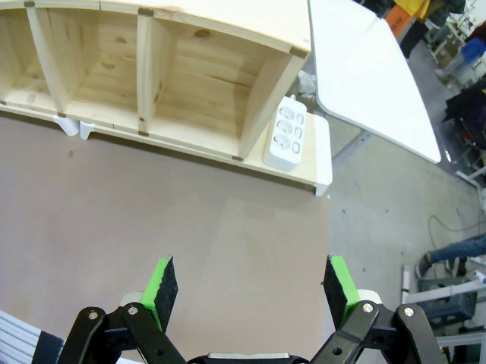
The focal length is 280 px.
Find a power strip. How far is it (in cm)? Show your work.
Pixel: (291, 133)
Edge pixels: (272, 130), (303, 139)
Size in pixels = √((303 − 272)² + (139 − 130)²) = 32 px
Physical size ≈ 6.9 cm
Depth = focal length × physical size / size in pixels = 280 × 6.9 / 32 = 60.4 cm
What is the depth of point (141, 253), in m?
0.467
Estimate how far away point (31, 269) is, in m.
0.385
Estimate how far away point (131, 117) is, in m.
0.493
